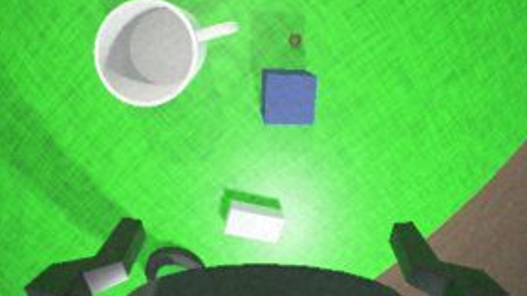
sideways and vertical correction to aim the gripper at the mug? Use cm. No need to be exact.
left by 13, then up by 4
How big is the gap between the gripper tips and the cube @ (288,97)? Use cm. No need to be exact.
21
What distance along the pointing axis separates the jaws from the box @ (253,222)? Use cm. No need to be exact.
22
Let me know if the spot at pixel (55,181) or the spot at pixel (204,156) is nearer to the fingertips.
spot at pixel (204,156)
